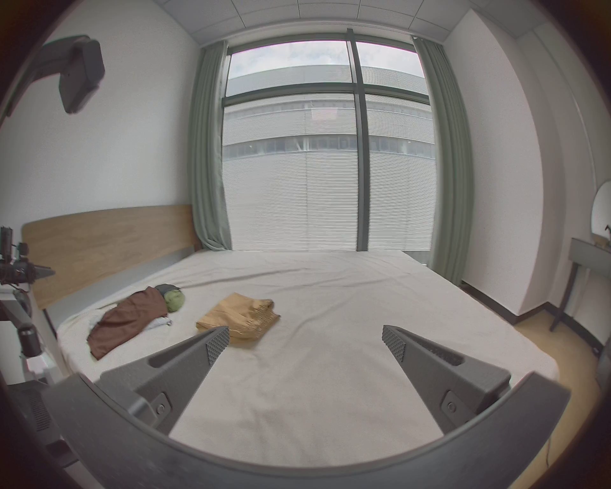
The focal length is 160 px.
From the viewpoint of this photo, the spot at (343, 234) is 1.56 m away.
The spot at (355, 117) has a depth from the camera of 1.32 m.
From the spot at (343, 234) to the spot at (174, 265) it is 1.49 m.
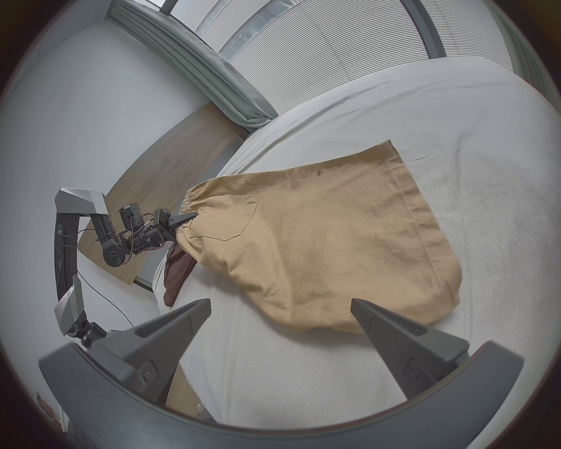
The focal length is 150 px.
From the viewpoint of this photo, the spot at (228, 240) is 0.25 m away.
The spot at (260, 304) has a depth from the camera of 0.17 m.
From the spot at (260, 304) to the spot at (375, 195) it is 0.20 m.
